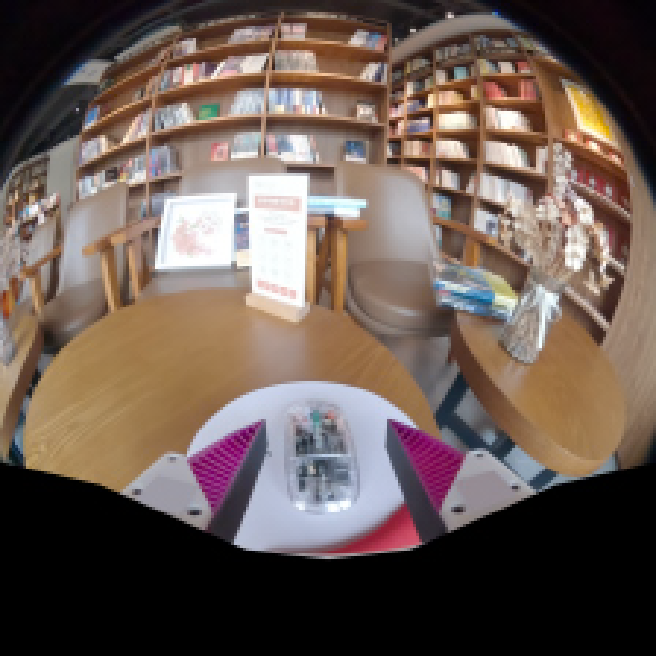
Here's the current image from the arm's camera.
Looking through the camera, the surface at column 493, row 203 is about 177.7 cm away.
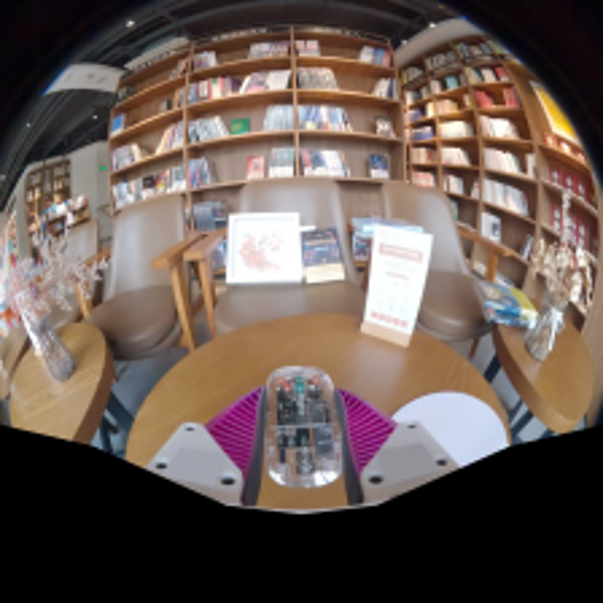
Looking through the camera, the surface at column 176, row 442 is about 7.8 cm away.
